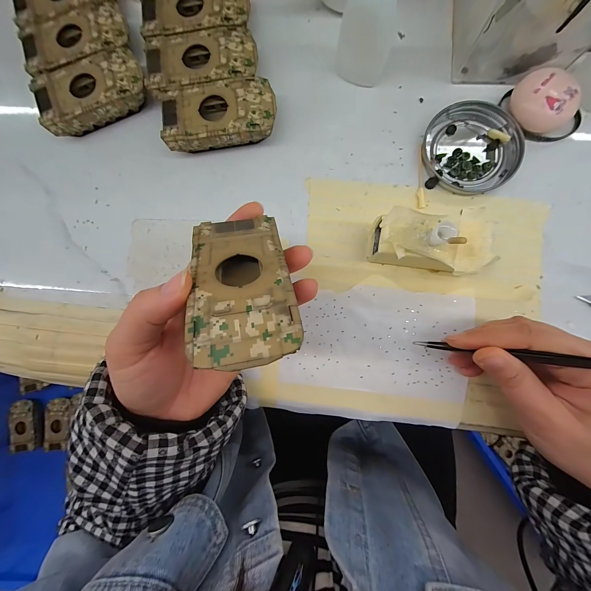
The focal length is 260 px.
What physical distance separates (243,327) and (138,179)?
0.222 m

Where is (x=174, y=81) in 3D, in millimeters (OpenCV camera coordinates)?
(-105, -184, 221)

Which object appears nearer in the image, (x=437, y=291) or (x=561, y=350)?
(x=561, y=350)

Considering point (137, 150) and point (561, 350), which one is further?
point (137, 150)

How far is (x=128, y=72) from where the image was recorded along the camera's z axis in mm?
229

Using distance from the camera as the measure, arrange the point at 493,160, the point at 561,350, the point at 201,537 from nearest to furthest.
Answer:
the point at 561,350 → the point at 201,537 → the point at 493,160

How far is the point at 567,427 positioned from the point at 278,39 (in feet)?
1.221

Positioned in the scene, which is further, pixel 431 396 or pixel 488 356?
pixel 431 396

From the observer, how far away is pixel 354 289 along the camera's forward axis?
219mm

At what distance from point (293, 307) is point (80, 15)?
1.132 feet

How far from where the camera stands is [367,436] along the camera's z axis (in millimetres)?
376

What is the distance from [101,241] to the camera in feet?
0.779

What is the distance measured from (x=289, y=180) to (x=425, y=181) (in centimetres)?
11.9

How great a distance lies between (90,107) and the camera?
0.226 meters

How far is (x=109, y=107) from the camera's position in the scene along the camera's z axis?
9.01 inches

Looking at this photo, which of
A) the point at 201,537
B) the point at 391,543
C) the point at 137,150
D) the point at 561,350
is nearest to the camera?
the point at 561,350

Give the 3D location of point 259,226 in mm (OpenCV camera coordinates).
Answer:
(-22, -42, 156)

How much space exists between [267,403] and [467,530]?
384 mm

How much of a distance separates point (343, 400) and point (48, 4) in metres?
0.449

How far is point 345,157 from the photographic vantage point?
231 millimetres

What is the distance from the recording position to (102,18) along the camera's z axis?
0.233 m

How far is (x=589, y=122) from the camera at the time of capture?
0.218 meters

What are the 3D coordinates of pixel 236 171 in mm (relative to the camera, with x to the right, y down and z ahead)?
(-55, -114, 236)
